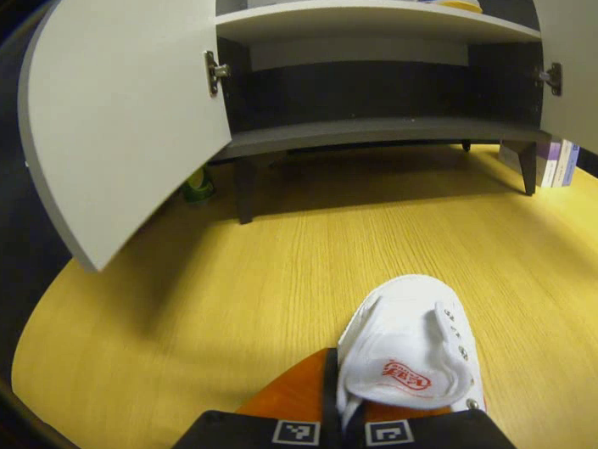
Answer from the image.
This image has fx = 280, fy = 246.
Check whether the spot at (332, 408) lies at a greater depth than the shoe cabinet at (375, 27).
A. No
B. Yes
A.

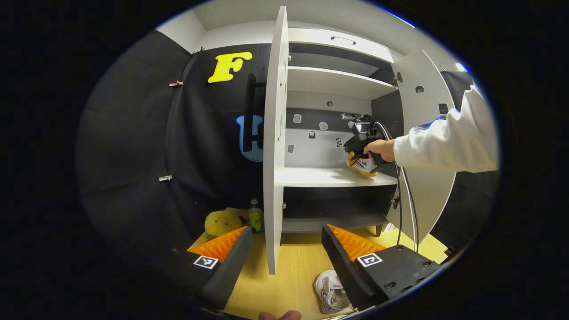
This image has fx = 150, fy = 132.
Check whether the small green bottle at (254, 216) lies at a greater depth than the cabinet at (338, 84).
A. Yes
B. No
A.

